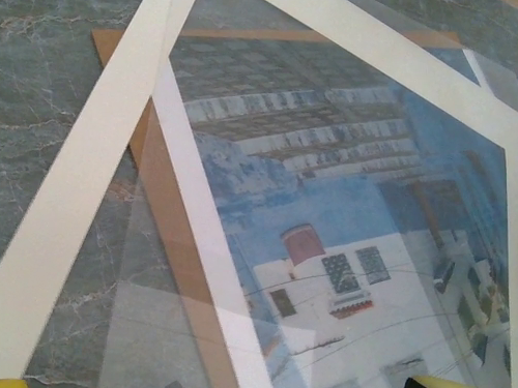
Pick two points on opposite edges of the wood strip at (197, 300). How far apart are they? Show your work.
Actual size ≈ 1.3 cm
Endpoints: (184, 305), (210, 297)
Apparent size = sqrt((210 - 184)^2 + (305 - 297)^2) = 27 px
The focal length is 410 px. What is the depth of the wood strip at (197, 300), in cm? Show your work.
Depth = focal length * actual size / apparent size = 410 * 1.3 / 27 = 19.7 cm
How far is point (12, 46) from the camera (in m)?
0.19
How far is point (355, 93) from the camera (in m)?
0.27
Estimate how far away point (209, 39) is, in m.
0.23
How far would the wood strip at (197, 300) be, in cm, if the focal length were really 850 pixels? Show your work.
Depth = focal length * actual size / apparent size = 850 * 1.3 / 27 = 40.9 cm
